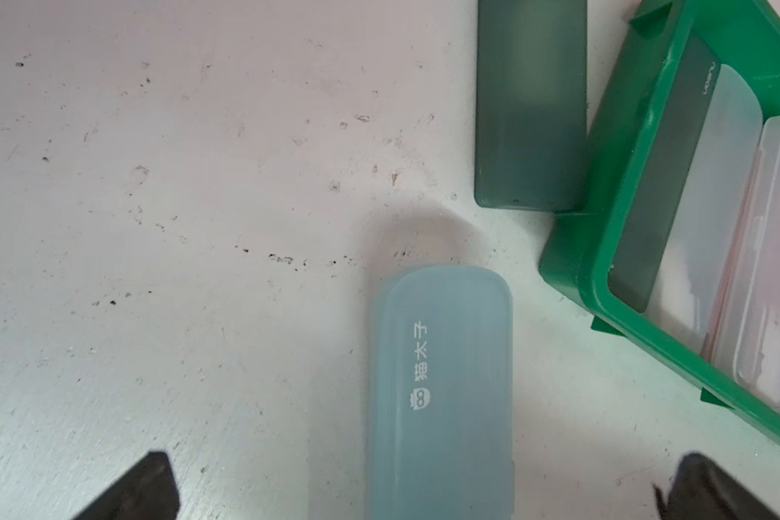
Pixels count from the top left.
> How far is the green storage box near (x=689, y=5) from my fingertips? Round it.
Something like 32 centimetres.
